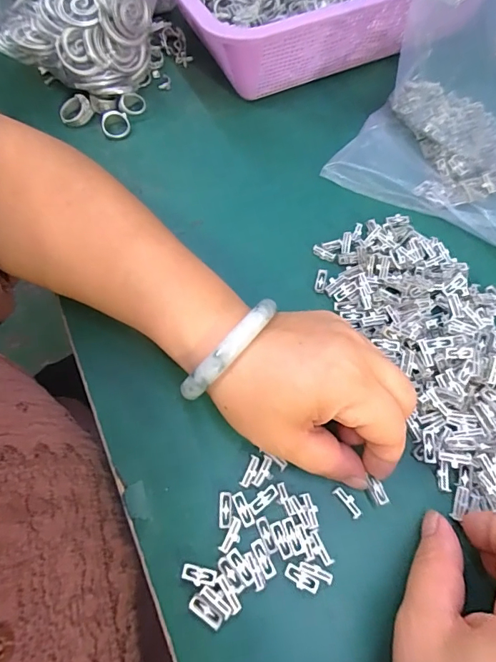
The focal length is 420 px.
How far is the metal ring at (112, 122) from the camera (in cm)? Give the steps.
Edges: (100, 125), (130, 125)
Real span ≈ 2.6 cm
Span in pixels = 130 - 100 = 30 px
Distance = focal length × real span / span in pixels = 420 × 2.6 / 30 = 36.4 cm
